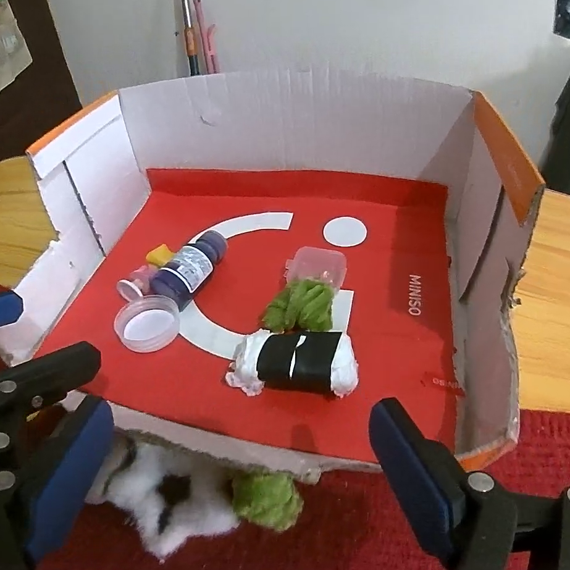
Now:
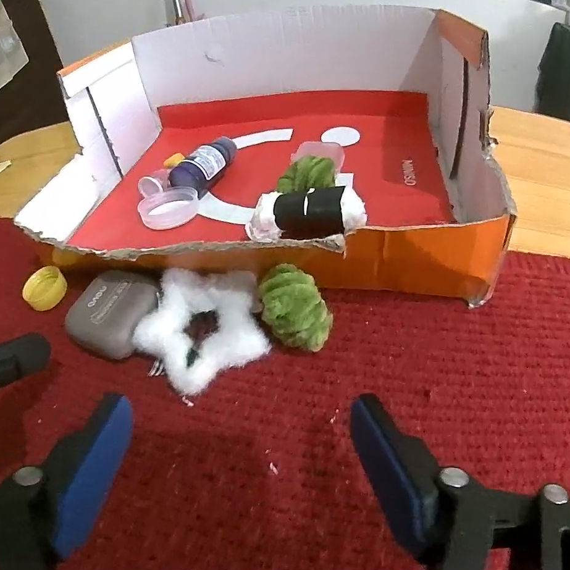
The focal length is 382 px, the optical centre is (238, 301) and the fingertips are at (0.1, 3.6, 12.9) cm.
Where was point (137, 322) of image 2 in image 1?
[110, 479]
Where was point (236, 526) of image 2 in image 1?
out of view
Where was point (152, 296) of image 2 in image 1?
[125, 450]
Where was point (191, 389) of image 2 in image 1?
[161, 553]
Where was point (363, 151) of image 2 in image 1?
[368, 256]
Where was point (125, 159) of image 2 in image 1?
[108, 235]
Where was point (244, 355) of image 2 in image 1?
[213, 528]
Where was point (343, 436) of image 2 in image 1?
out of view
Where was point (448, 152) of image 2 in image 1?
[461, 272]
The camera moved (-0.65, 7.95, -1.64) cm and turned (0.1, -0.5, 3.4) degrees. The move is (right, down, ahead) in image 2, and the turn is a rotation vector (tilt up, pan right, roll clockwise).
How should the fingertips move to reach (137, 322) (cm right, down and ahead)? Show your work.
In image 1: (110, 479)
Lens distortion: too large to triangulate
Depth: about 18.1 cm
Right of the camera = (x - centre x) * depth / focal length = (137 - 238) * 18.1 / 382 = -4.8 cm
Down from the camera = (y - centre y) * depth / focal length = (322 - 301) * 18.1 / 382 = 1.0 cm
From the fingertips = (right, down, depth) - fingertips = (-4.8, 1.0, 18.1) - (0.1, 3.6, 12.9) = (-4.9, -2.6, 5.2) cm
Would closing now pinch that exact spot? no
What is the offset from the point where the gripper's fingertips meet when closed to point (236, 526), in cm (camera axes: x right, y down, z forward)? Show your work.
In image 1: out of view, so can't triangulate
Depth: about 12.5 cm
Right of the camera: about -0.1 cm
Down from the camera: about 8.4 cm
From the fingertips = (right, down, depth) - fingertips = (-0.1, 8.4, 12.5) - (0.1, 3.6, 12.9) = (-0.2, 4.8, -0.4) cm
Would closing now pinch that exact spot? no
